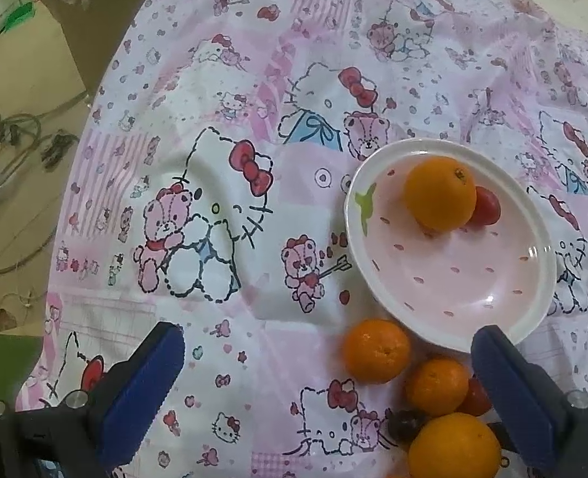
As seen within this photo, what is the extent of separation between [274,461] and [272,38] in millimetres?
405

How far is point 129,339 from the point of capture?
201 mm

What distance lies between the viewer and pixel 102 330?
0.691ft

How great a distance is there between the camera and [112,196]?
0.264 metres

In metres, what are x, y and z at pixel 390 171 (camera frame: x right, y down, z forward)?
(0.083, -0.058, 0.283)

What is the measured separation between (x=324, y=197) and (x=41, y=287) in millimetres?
835

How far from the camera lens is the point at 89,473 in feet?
0.150

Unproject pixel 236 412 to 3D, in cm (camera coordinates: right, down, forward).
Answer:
(-3.7, 10.5, 18.6)

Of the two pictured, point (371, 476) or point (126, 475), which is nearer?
point (126, 475)

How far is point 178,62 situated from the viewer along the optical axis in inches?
12.40

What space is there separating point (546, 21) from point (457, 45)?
24.2 cm

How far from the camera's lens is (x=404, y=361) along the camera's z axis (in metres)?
0.198

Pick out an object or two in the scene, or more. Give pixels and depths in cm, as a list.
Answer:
- pink cartoon-print cloth (213, 218): 24.2 cm

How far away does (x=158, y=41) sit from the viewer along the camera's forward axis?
0.306m

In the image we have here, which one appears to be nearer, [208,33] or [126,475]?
[126,475]

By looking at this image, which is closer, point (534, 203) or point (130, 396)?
point (130, 396)

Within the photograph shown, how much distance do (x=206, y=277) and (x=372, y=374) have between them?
0.124 m

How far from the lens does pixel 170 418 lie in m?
0.179
